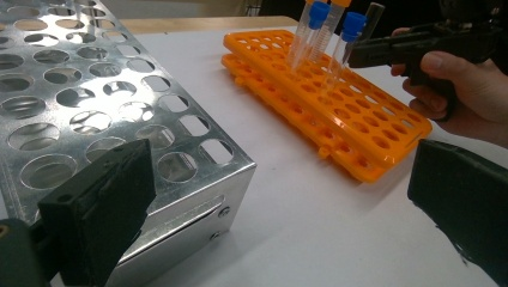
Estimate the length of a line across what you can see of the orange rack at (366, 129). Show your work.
Physical span: about 23.5 cm
Opposite edges: (224, 42), (404, 157)
Apparent span = sqrt((404 - 224)^2 + (157 - 42)^2) = 214 px
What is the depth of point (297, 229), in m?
0.206
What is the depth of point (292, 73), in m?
0.285
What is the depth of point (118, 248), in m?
0.067
